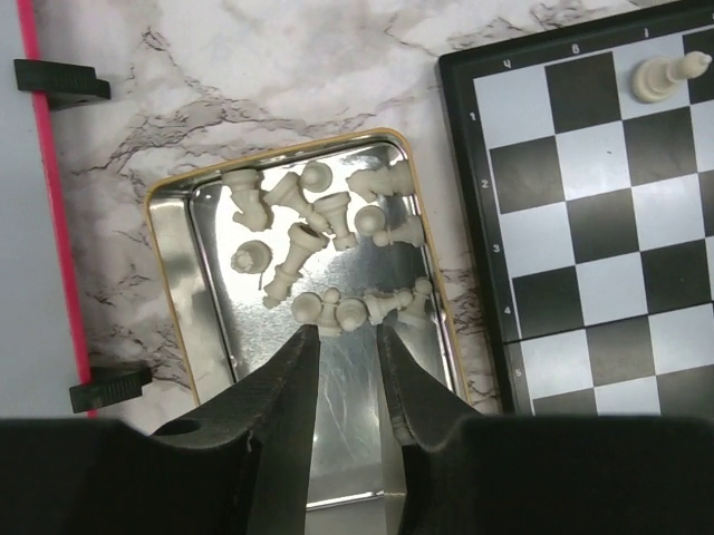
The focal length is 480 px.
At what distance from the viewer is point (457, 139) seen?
9.02 inches

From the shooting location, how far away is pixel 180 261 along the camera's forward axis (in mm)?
240

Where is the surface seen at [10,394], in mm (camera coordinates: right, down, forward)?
(-158, 58, 222)

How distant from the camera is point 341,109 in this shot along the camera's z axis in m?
0.24

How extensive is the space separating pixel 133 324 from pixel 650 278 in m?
0.27

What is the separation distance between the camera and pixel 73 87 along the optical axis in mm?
225

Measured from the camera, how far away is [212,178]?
0.25 metres

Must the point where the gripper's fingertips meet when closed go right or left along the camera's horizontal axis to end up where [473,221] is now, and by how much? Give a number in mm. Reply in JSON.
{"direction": "right", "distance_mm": 60}

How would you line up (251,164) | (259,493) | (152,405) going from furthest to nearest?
(152,405), (251,164), (259,493)

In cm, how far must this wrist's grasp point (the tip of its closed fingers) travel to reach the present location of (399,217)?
11.0

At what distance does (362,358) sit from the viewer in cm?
26.0

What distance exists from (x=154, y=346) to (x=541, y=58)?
0.25m

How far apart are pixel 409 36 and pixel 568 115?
3.38 inches

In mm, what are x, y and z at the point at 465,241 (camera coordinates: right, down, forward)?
(57, -14, 251)

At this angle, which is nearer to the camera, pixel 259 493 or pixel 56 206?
pixel 259 493

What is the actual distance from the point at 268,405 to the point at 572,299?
19.5 cm

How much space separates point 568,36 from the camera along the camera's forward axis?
21.9cm

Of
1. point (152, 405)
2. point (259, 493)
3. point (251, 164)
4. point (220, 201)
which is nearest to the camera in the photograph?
point (259, 493)

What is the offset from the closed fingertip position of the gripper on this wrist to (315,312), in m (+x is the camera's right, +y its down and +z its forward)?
(-0.019, 0.003, 0.104)

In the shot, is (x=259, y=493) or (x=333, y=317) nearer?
(x=259, y=493)

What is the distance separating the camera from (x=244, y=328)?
0.26 meters

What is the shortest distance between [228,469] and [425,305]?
20.3cm

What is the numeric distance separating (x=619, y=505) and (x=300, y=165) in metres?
0.23

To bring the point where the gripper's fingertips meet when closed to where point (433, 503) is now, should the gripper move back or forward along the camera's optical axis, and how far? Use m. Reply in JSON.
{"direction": "back", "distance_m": 0.099}

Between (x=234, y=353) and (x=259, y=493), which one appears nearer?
(x=259, y=493)

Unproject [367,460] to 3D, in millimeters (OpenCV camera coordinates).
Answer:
(6, 108, 268)

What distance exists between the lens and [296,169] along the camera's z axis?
9.57 inches
